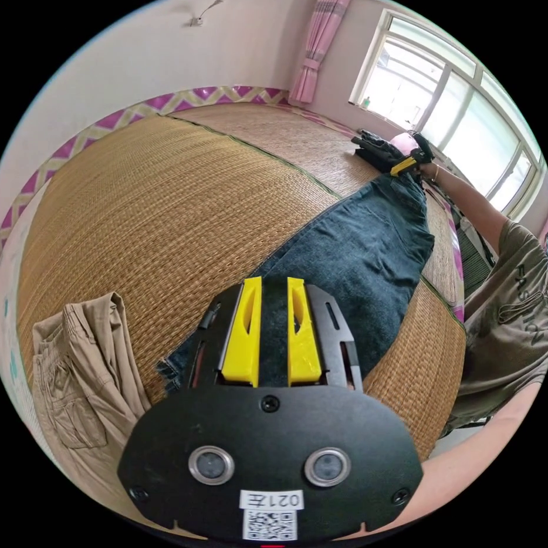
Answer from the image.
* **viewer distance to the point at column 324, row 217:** 37 cm
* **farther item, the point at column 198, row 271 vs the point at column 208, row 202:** The point at column 208, row 202
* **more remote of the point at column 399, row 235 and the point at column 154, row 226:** The point at column 399, row 235
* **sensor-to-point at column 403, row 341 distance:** 26 cm
